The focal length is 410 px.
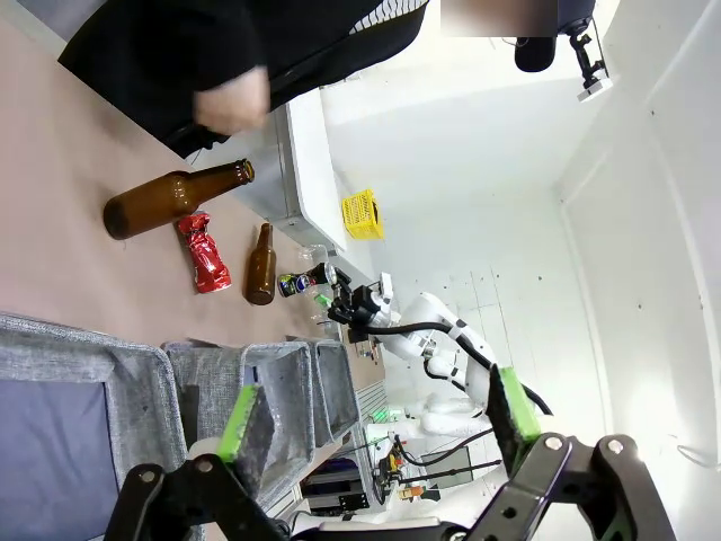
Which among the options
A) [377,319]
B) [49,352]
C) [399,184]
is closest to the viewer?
[49,352]

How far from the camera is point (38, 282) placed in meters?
0.30

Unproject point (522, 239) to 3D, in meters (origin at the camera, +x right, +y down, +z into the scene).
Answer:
(1.458, -0.335, 3.495)

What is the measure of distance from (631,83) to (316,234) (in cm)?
188.7

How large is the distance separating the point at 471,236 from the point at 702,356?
2.30 meters

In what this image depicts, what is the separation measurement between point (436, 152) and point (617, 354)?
2172mm

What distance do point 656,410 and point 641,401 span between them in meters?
0.25

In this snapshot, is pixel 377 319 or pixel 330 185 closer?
pixel 377 319

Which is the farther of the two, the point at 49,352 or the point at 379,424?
the point at 379,424

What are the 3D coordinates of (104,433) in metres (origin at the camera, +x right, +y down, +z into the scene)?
(-0.259, 0.158, 0.336)

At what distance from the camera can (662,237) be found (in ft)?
6.21

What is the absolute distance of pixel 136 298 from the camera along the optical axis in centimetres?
45.2

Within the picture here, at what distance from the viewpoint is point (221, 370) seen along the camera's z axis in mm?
448

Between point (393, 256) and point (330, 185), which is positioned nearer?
point (330, 185)

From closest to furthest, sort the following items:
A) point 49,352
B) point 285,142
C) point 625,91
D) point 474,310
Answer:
point 49,352 < point 285,142 < point 625,91 < point 474,310

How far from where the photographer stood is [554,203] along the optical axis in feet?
11.21

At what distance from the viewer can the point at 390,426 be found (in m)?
2.07

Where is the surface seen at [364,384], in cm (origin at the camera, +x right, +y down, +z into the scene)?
(2.3, 64.9, 240.0)

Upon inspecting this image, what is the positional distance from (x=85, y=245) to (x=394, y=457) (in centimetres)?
227.8

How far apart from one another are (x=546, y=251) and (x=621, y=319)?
38.39 inches

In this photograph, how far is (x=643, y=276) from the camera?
2230 mm

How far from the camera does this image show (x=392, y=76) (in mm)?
1945

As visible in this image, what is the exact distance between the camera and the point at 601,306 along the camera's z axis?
9.945 ft
